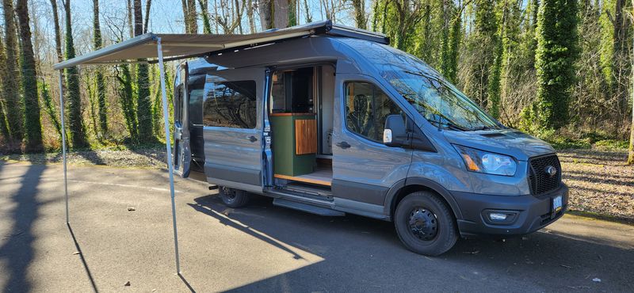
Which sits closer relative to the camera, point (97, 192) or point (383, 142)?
point (383, 142)

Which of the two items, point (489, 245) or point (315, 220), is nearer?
point (489, 245)

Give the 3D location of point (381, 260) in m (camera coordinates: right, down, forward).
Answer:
(0.72, 1.28, 4.51)

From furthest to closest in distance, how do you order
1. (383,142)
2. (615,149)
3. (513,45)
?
1. (513,45)
2. (615,149)
3. (383,142)

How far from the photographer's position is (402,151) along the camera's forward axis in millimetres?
4668

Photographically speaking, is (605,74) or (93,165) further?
(605,74)

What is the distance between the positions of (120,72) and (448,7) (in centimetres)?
1422

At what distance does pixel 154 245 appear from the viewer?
5129 millimetres

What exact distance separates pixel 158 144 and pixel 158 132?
1.51 metres

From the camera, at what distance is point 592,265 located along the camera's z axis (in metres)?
4.29

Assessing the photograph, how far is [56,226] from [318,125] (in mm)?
4302

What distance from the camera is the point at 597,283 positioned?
3881 millimetres

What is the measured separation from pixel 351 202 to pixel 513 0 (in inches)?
648

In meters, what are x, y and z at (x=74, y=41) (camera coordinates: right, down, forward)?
(-11.12, -4.82, 18.50)

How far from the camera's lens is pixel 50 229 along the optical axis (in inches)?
233

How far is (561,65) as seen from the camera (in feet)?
42.9

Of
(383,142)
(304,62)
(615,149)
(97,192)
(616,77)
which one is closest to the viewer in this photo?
(383,142)

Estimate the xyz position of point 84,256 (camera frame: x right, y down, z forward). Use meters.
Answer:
(-2.78, 1.31, 4.80)

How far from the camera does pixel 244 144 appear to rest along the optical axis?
250 inches

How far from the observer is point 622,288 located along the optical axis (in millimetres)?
3760

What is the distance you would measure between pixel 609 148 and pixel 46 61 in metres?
30.2

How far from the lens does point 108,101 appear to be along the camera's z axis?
721 inches

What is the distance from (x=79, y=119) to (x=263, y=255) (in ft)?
49.5
